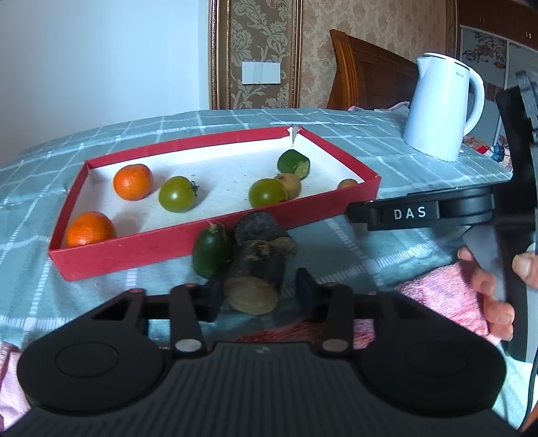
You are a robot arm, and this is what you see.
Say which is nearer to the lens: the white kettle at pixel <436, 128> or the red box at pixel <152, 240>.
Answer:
The red box, I think.
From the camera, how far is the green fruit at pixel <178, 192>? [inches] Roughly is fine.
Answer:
The green fruit at pixel <178, 192> sits about 9 in away.
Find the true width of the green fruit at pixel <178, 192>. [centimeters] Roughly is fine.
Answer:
My estimate is 3 cm.
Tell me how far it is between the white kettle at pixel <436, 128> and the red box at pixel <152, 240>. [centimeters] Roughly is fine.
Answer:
About 55 cm, straight-line.
